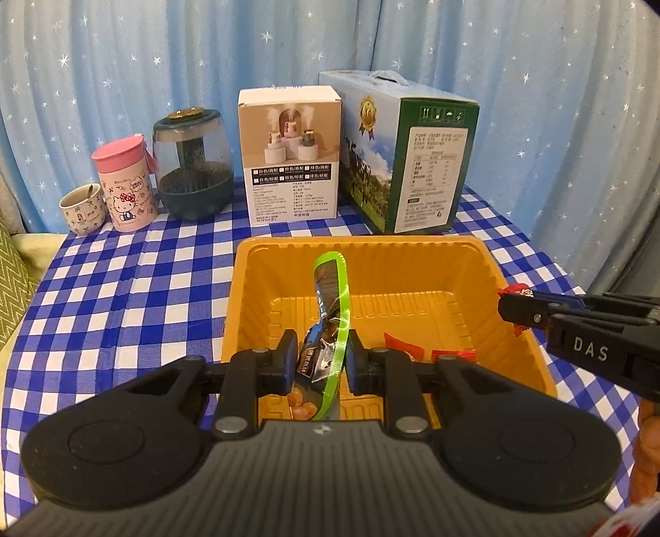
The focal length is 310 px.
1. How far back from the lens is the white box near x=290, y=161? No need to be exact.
It's 40 centimeters away.
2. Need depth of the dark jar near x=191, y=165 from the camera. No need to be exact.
Around 41 centimeters.
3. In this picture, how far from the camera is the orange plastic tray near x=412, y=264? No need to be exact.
33 centimeters.
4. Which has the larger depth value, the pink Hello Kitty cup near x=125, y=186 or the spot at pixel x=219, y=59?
The spot at pixel x=219, y=59 is further away.
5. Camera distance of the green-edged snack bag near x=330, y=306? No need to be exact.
The depth is 15 centimeters.
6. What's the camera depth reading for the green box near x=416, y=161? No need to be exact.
I'd estimate 35 centimeters.
